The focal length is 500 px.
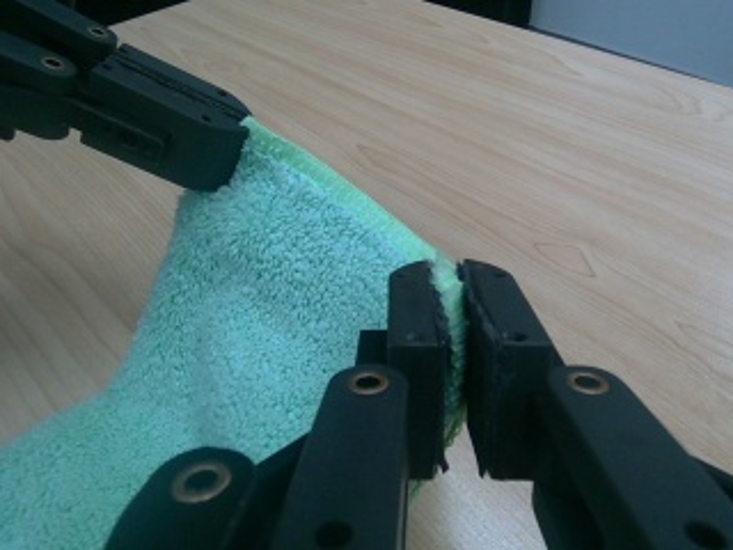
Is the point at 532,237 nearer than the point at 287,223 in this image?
No

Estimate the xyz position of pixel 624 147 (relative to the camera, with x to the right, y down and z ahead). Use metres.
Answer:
(0.149, -0.074, 0.277)

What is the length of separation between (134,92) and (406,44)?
312 mm

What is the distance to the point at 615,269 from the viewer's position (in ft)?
0.70

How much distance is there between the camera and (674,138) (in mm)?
280

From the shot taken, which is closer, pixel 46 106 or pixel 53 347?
pixel 46 106

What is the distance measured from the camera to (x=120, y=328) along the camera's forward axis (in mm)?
218

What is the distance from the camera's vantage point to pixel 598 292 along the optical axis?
207 mm

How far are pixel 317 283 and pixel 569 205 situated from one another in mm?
179

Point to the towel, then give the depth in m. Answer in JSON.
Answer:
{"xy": [253, 299], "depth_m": 0.126}

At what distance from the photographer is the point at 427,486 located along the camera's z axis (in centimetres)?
16.0

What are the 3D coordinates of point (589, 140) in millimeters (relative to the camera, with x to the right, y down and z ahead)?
(132, -79, 284)

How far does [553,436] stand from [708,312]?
0.572 ft

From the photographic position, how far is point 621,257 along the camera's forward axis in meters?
0.22

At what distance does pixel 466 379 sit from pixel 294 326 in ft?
0.15

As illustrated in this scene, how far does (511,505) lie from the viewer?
0.500ft

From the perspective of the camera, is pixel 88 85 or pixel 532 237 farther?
pixel 532 237

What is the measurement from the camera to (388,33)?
41.4 cm
